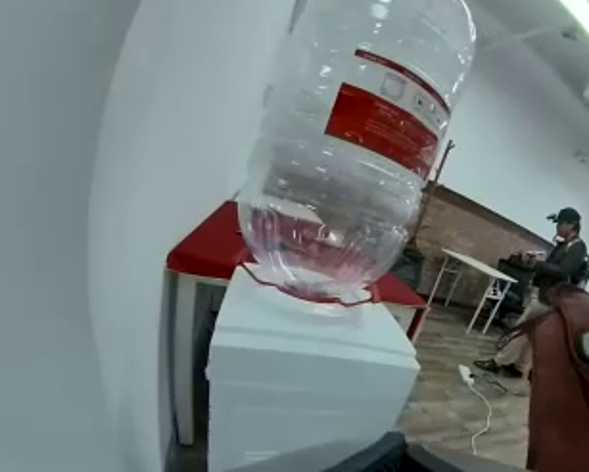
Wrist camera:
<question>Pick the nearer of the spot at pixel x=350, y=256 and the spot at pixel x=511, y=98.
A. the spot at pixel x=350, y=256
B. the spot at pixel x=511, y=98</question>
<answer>A.</answer>
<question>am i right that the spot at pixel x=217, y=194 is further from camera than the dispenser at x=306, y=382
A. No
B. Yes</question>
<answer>B.</answer>
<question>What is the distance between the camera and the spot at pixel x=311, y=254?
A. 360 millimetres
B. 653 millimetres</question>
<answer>A.</answer>
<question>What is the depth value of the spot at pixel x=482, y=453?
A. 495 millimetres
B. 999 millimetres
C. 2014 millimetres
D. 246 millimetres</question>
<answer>B.</answer>
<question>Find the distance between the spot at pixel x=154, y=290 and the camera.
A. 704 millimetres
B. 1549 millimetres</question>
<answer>A.</answer>
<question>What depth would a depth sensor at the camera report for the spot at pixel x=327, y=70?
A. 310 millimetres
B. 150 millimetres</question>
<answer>A.</answer>
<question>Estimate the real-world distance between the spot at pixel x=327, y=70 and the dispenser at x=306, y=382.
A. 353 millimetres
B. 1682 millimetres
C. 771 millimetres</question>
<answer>A.</answer>
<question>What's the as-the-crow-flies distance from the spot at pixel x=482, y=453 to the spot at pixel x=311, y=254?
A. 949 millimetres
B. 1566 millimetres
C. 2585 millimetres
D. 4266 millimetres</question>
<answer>B.</answer>
